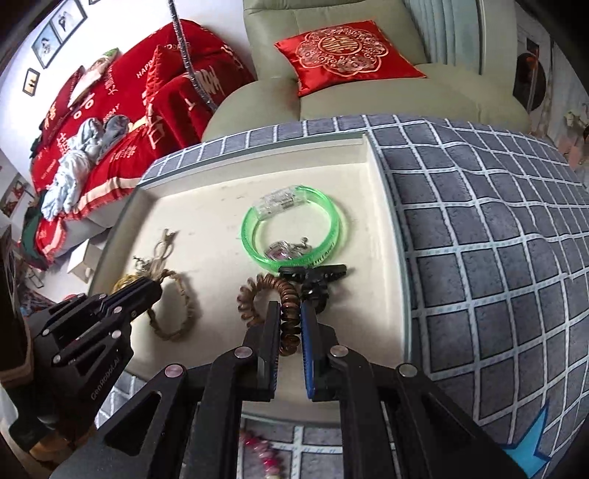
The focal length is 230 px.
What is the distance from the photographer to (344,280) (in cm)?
14.9

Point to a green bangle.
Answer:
(291, 228)

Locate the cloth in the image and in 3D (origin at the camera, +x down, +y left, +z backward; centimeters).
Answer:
[478,258], at (0.5, -14.4, -12.7)

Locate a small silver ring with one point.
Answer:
(285,251)

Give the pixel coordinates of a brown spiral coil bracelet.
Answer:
(265, 286)

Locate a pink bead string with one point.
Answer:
[263,453]

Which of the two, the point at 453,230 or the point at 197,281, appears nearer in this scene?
the point at 453,230

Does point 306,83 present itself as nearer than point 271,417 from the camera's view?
No

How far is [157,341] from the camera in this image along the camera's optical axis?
16.1 cm

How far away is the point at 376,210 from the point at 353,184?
3.7cm

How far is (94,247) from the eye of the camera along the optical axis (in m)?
1.09

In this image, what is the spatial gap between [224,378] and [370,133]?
267mm

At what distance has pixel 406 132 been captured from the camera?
210 mm

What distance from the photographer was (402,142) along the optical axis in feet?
0.67

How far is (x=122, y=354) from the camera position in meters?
0.10

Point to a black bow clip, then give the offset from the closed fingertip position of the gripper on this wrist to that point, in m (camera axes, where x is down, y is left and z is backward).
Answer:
(313, 275), offset (-0.022, -0.015, -0.013)

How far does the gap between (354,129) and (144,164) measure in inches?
33.39

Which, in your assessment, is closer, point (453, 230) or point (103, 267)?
point (453, 230)

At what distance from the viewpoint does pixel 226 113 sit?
0.51m

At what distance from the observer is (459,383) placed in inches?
3.68

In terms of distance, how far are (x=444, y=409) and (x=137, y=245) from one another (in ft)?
0.99

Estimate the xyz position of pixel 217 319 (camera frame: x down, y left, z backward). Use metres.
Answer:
(0.050, 0.053, -0.158)

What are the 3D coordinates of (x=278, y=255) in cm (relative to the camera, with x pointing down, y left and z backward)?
(0.3, 0.7, -16.0)
